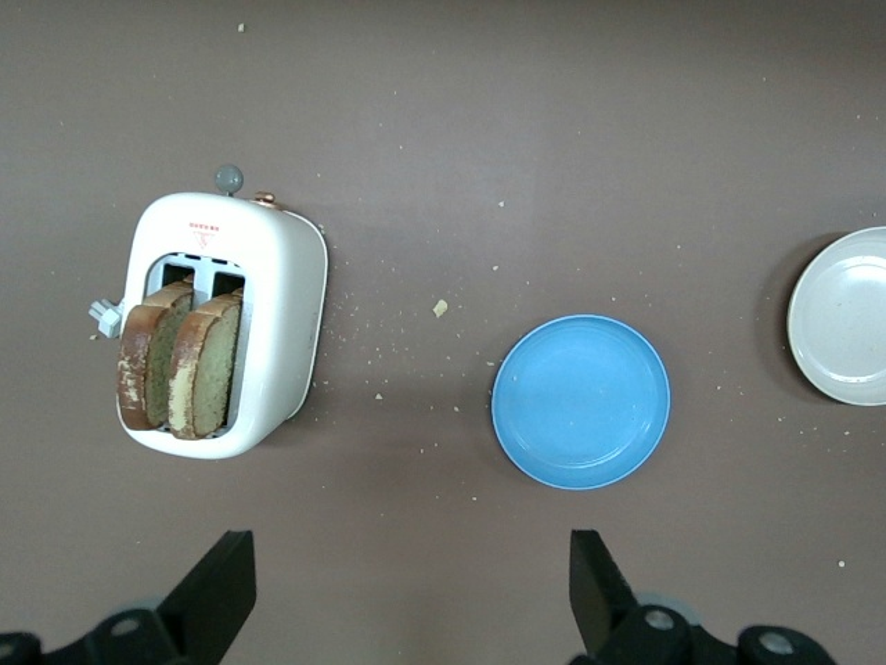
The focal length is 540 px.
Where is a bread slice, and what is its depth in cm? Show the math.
Position in the image: (155, 319)
Endpoints: (132, 429), (164, 287)
Size in pixels = sqrt((164 - 132)^2 + (429 - 287)^2) = 146 px
Actual size: about 11.1 cm
Depth = focal length * actual size / size in pixels = 540 * 11.1 / 146 = 41.1 cm
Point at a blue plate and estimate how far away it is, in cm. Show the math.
Position in the image: (579, 394)
Endpoints: (492, 401), (669, 401)
Size in pixels = 669 - 492 = 177 px
Actual size: about 19.9 cm
Depth = focal length * actual size / size in pixels = 540 * 19.9 / 177 = 60.7 cm
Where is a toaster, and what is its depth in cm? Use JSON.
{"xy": [254, 248], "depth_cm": 43.1}
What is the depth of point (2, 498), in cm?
61.9
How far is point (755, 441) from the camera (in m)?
0.62
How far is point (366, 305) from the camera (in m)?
0.60
